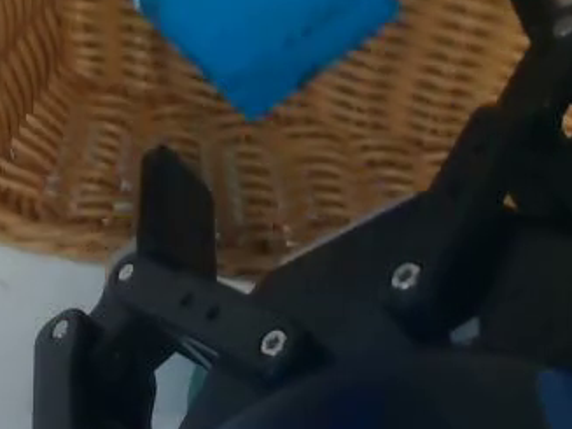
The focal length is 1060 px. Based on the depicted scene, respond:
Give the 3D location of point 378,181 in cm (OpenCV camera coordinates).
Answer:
(3.0, -1.1, 34.6)

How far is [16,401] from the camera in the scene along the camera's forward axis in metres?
0.443

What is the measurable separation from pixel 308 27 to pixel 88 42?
90 millimetres

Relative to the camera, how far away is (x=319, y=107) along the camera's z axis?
348 mm

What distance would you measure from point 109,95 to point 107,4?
31 mm

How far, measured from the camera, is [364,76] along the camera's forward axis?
13.40 inches

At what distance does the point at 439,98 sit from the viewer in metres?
0.347

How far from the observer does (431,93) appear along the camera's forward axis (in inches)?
13.59

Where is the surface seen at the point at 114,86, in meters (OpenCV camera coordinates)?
(-0.055, -0.041, 0.339)

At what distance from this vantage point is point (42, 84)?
1.053ft

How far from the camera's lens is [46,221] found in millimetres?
306

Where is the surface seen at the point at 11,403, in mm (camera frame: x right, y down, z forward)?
(-116, 80, 443)

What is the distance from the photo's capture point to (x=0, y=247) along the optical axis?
0.392 metres

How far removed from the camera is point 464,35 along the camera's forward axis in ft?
1.095
